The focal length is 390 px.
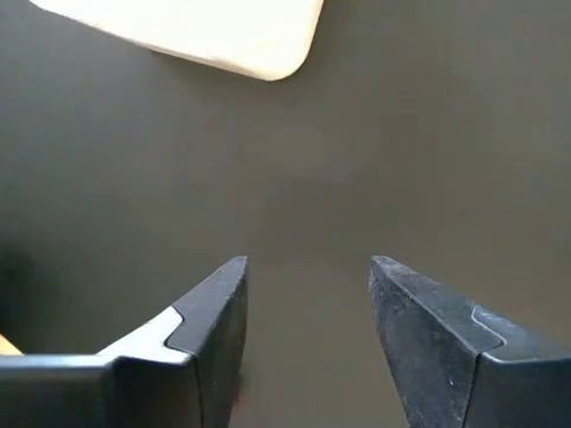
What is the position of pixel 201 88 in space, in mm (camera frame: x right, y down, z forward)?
(-54, -81, 248)

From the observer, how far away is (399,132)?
0.230 m

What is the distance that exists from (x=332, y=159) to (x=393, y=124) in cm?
4.1

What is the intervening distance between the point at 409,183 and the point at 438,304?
0.166 m

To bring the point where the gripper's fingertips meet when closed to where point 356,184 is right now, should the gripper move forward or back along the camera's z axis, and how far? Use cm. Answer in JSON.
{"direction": "forward", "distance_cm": 12.9}

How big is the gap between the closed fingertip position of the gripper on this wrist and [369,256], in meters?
0.141

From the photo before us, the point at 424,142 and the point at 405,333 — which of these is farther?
the point at 424,142

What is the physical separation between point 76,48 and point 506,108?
0.276 meters

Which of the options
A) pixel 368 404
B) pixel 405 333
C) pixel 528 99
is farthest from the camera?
pixel 368 404

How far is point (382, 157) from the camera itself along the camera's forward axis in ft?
0.766

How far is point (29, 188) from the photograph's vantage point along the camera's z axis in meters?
0.279

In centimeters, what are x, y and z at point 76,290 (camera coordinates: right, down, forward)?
(-15.3, 5.6, 28.1)

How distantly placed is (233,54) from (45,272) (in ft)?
0.700

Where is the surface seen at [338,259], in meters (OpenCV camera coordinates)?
(0.034, 0.029, 0.247)

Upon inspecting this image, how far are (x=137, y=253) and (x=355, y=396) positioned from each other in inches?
7.00

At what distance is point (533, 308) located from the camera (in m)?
0.231

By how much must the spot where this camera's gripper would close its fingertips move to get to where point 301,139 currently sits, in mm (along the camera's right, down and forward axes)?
(0, -65, 131)

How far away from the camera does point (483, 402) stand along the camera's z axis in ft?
0.200

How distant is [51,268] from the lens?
28.3 centimetres

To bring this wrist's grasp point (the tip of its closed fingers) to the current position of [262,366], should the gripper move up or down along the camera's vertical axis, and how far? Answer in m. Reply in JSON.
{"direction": "down", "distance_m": 0.087}

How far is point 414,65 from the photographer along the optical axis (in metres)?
0.225

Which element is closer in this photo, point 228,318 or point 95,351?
point 228,318

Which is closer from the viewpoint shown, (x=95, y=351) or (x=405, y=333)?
(x=405, y=333)

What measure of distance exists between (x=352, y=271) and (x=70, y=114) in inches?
8.68

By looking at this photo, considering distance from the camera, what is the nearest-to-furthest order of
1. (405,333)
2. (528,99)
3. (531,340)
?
(531,340), (405,333), (528,99)

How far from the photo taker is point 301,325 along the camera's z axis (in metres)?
0.257

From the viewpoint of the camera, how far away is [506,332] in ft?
0.216
